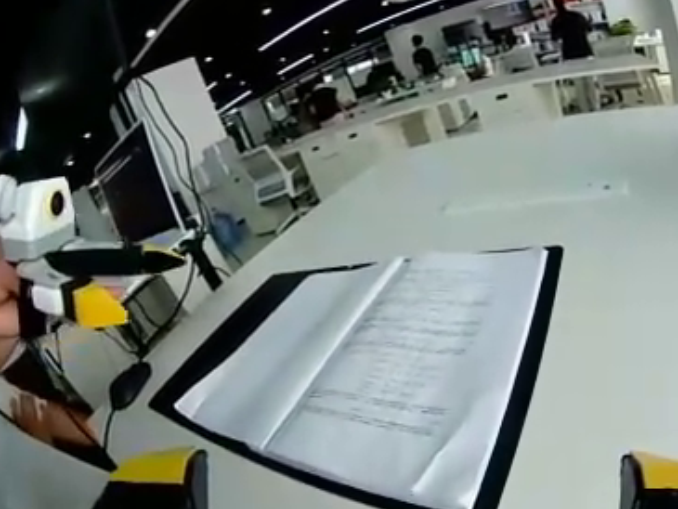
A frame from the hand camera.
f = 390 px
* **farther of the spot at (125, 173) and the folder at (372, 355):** the spot at (125, 173)
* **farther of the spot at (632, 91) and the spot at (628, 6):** the spot at (628, 6)
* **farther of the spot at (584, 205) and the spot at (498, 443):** the spot at (584, 205)
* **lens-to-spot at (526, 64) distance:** 3.5 m
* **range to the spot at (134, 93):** 3.8 m
